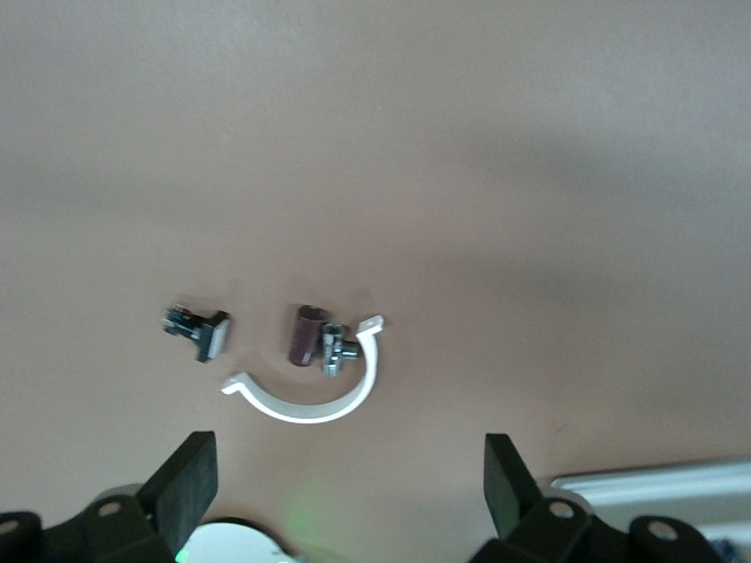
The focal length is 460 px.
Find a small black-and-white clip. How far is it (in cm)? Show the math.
Location: (198, 330)
Edge pixels: (163, 330), (226, 338)
Size in pixels = √((226 − 163)² + (338 − 330)²) = 64 px
True size ≈ 6.6 cm
Distance from the camera = focal length × true size / size in pixels = 460 × 6.6 / 64 = 47.4 cm
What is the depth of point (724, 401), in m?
0.532
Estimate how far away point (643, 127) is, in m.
0.407
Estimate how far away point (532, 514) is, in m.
0.106
